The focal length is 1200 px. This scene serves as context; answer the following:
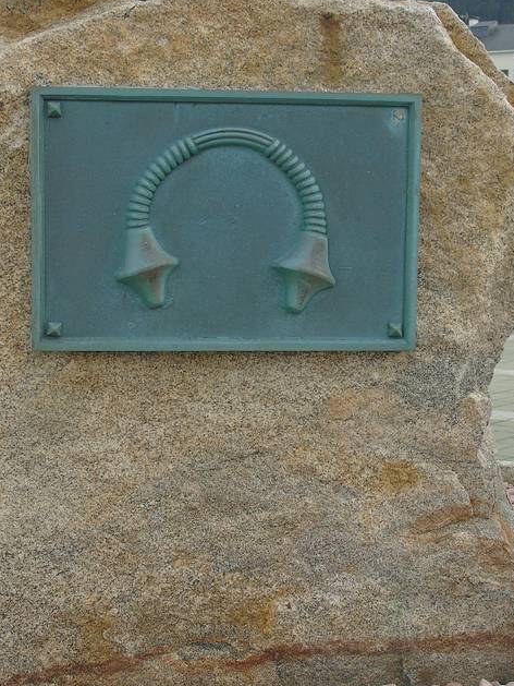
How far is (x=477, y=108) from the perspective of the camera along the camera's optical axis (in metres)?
3.50

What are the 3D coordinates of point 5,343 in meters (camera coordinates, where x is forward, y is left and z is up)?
(3.34, 0.70, 0.00)

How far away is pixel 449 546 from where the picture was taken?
3.51 m

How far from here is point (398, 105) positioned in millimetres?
3450

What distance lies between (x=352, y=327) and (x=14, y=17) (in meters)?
1.33

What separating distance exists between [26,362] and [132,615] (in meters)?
0.78

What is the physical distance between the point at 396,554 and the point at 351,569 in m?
0.14

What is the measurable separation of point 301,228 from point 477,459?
0.85 metres

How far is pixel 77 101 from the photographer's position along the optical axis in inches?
131

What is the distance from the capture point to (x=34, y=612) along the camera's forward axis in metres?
3.36

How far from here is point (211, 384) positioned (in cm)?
342

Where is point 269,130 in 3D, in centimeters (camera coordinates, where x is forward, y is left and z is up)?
(343, -4, 61)

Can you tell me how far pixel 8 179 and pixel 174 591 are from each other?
4.12 ft

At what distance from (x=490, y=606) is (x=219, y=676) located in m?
0.82

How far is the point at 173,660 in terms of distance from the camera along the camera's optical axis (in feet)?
11.3

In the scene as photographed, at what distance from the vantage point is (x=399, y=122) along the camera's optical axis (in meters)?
3.46

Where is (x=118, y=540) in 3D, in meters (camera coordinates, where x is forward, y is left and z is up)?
(3.39, 0.39, -0.56)

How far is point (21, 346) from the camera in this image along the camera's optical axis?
3349 millimetres
